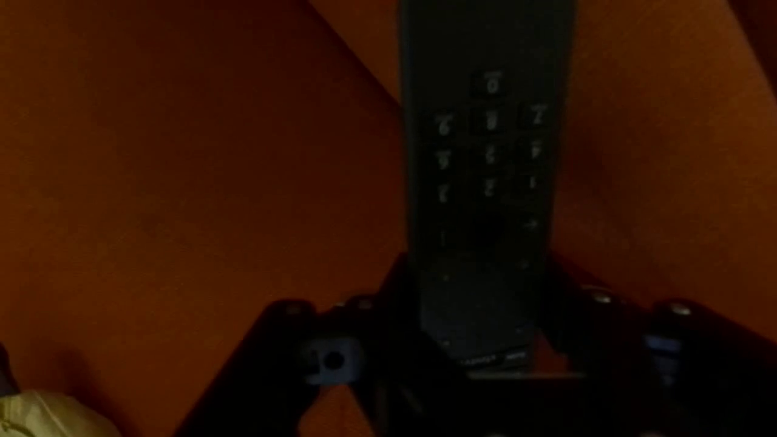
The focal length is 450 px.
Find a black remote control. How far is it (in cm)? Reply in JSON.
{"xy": [487, 47], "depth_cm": 10.9}
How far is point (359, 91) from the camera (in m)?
0.332
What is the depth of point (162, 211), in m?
0.325
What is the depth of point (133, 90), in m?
0.304
